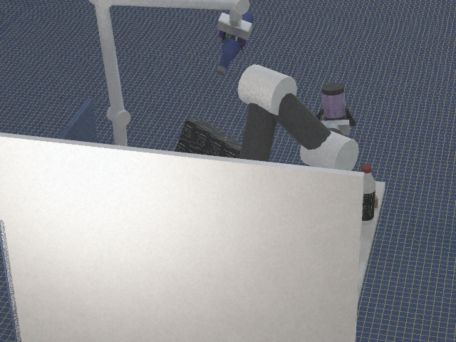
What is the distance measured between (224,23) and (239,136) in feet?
6.64

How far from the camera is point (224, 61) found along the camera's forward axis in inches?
144.17

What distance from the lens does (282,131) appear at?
5.60m

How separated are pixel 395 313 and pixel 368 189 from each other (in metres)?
1.26

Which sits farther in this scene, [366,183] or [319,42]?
[319,42]

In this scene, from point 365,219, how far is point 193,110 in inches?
103.81

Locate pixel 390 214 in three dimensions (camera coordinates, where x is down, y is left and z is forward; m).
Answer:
(0.193, -0.716, 4.948)

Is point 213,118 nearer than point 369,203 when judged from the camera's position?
No

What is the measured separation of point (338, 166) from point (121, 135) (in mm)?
843

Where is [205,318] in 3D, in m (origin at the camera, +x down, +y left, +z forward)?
(0.398, 0.060, 3.026)

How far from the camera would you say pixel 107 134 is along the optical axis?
5.61 metres

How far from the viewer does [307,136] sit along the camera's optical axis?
3002 mm

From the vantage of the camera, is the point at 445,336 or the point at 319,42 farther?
the point at 319,42

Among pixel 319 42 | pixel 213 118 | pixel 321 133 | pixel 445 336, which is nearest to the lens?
pixel 321 133

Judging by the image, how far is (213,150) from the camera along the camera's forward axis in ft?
10.84

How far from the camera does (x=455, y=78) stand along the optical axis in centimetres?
607.0

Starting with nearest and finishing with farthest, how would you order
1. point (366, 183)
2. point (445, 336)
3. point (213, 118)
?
point (366, 183) → point (445, 336) → point (213, 118)

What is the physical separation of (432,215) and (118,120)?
75.99 inches

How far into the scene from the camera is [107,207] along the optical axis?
114.64 inches

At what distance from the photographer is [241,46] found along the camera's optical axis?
367.3cm

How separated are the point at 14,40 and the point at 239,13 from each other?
11.149ft

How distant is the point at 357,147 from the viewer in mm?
3034

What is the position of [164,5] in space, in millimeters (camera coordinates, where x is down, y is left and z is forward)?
(-496, 189, 3366)
